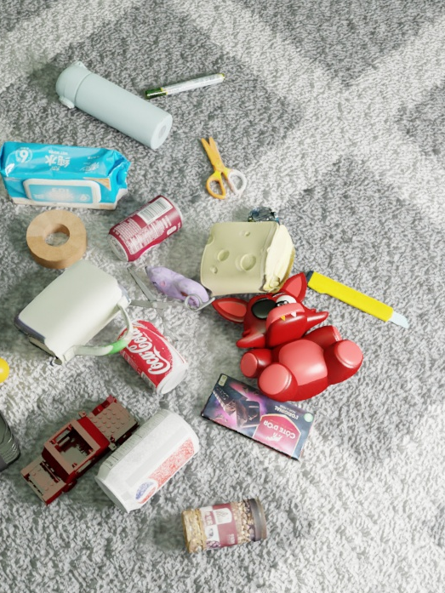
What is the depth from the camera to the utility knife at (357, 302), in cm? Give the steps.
Opposite edges: (305, 276), (408, 322)
True span across the view: about 17.3 cm
Span in the image = sqrt((408 - 305)^2 + (322 - 276)^2) = 113 px
Focal length: about 780 px
Depth = focal length * true span / span in the image = 780 * 17.3 / 113 = 119.4 cm
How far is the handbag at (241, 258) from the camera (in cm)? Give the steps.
Opposite edges: (201, 258), (293, 258)
True span across the view: about 13.9 cm
Span in the image = 293 - 201 = 92 px
Depth = focal length * true span / span in the image = 780 * 13.9 / 92 = 117.8 cm
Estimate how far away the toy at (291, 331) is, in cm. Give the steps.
Opposite edges: (265, 293), (310, 397)
True span across the view: about 16.5 cm
Span in the image = sqrt((310 - 265)^2 + (397 - 293)^2) = 113 px
Depth = focal length * true span / span in the image = 780 * 16.5 / 113 = 113.9 cm
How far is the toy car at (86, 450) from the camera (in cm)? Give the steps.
Opposite edges: (32, 489), (125, 407)
True span across the view: about 17.1 cm
Span in the image = sqrt((125 - 32)^2 + (489 - 407)^2) = 124 px
Depth = focal length * true span / span in the image = 780 * 17.1 / 124 = 107.6 cm
